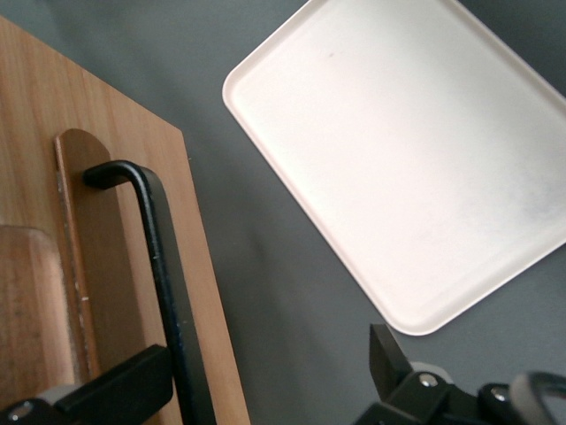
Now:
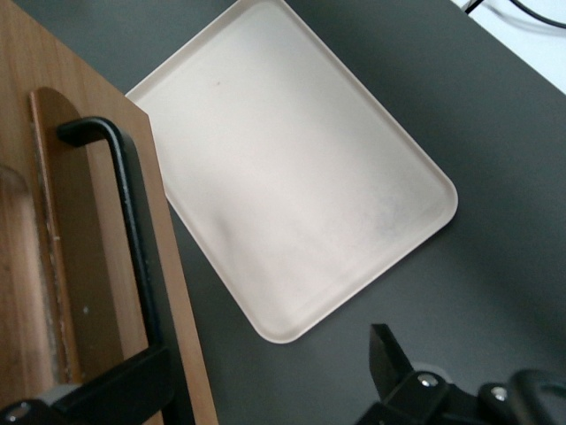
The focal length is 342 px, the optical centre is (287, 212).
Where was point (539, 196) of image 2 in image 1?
out of view
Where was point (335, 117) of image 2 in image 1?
[471, 86]
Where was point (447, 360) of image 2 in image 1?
out of view
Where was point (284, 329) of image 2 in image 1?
[417, 321]
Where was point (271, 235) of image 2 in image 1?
[400, 218]
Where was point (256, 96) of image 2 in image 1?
[377, 67]
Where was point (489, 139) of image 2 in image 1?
out of view
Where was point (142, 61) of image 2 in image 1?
[245, 35]
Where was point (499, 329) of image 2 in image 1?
out of view
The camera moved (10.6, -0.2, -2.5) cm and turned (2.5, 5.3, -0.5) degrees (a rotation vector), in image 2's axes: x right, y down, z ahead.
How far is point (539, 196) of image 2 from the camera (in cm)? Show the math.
In image 1: out of view, so can't triangulate
Depth by eye ≈ 35.8 cm
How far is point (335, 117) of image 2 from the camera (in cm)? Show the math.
In image 1: (471, 86)
Lens distortion: small
Without the rotation = (471, 86) rotated by (-2.5, -5.3, 0.5) degrees = (431, 109)
Parallax in x = 431 − 335 = 96 px
Pixels from centre = 431 − 287 = 144 px
Depth = (focal length × move right − pixels from centre × move ahead) ÷ parallax = (342 × 10.6 − 144 × (-2.5)) ÷ 96 = (3625.2 − (-360)) ÷ 96 = 3985.2 ÷ 96 = 41.5 cm
